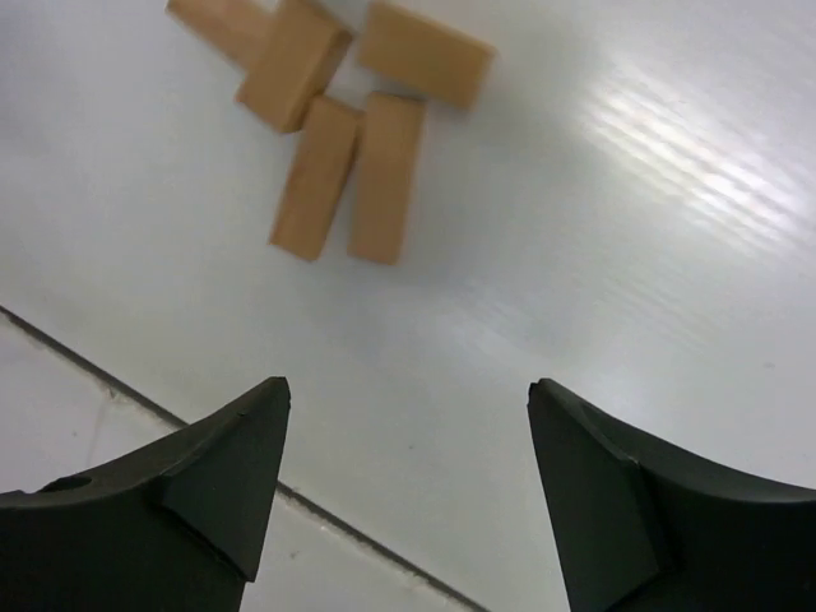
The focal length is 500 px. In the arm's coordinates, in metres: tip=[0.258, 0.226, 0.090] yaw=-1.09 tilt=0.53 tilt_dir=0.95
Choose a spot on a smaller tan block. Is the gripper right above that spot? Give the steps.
Smaller tan block: pixel (307, 43)
Where the gripper would land: (467, 273)
Offset right in the picture ≈ -0.064 m
Offset up in the picture ≈ 0.101 m
Picture right, in the arm's axes = (cos(yaw), sin(yaw)) = (cos(-1.09), sin(-1.09)) = (0.462, -0.887)
Picture up, in the arm's axes = (-sin(yaw), cos(yaw)) = (0.887, 0.462)
Move = offset right × picture right + offset up × picture up = -0.064 × (0.462, -0.887) + 0.101 × (0.887, 0.462) = (0.060, 0.103) m
Target = tip + move = (0.258, 0.226) + (0.060, 0.103) = (0.318, 0.329) m
Distance to move = √(0.060² + 0.103²) = 0.119 m
Lined up (within 0.02 m)? 0.119 ≥ 0.02, so no
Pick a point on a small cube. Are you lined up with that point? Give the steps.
Small cube: pixel (233, 26)
Where the gripper would land: (467, 273)
Offset right in the picture ≈ -0.100 m
Offset up in the picture ≈ 0.110 m
Picture right, in the arm's axes = (cos(yaw), sin(yaw)) = (cos(-1.09), sin(-1.09)) = (0.462, -0.887)
Picture up, in the arm's axes = (-sin(yaw), cos(yaw)) = (0.887, 0.462)
Move = offset right × picture right + offset up × picture up = -0.100 × (0.462, -0.887) + 0.110 × (0.887, 0.462) = (0.051, 0.140) m
Target = tip + move = (0.258, 0.226) + (0.051, 0.140) = (0.309, 0.366) m
Distance to move = √(0.051² + 0.140²) = 0.149 m
Lined up (within 0.02 m)? 0.149 ≥ 0.02, so no
